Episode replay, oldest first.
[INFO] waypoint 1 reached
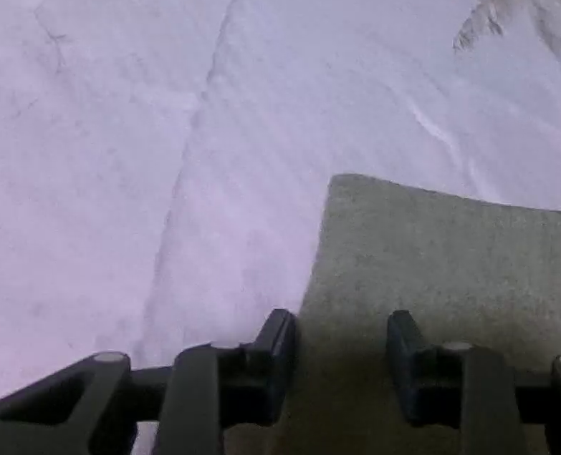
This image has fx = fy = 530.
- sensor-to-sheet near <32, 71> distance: 21.9 centimetres
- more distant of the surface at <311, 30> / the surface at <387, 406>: the surface at <311, 30>
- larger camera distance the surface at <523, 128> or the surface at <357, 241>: the surface at <523, 128>
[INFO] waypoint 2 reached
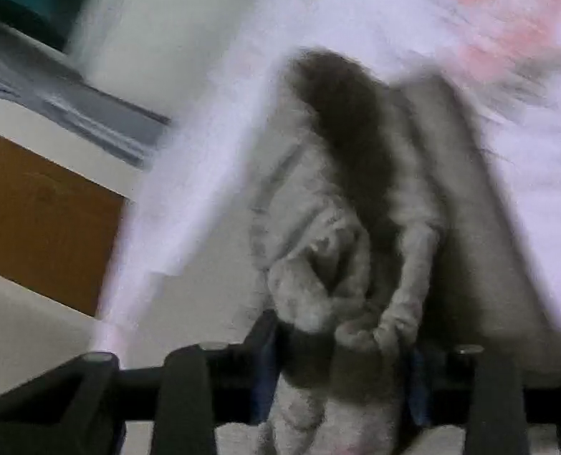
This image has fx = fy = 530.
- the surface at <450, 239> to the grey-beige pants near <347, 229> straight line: 3.2 centimetres
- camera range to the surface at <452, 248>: 14.8 centimetres
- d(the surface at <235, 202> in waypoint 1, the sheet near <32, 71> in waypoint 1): 12.2 centimetres
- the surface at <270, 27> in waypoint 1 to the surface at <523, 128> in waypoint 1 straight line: 13.3 centimetres
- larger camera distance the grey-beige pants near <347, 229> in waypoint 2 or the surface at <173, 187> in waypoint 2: the surface at <173, 187> in waypoint 2
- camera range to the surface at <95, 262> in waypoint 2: 242.1 centimetres
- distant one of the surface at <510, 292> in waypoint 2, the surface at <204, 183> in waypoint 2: the surface at <204, 183> in waypoint 2
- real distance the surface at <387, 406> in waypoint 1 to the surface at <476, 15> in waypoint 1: 25.2 centimetres
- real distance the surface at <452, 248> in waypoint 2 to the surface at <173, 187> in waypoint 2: 90.9 centimetres
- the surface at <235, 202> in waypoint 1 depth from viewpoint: 18.4 centimetres
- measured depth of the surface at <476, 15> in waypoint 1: 28.9 centimetres
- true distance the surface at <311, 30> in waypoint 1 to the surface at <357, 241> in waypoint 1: 13.5 centimetres
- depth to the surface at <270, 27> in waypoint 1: 25.4 centimetres
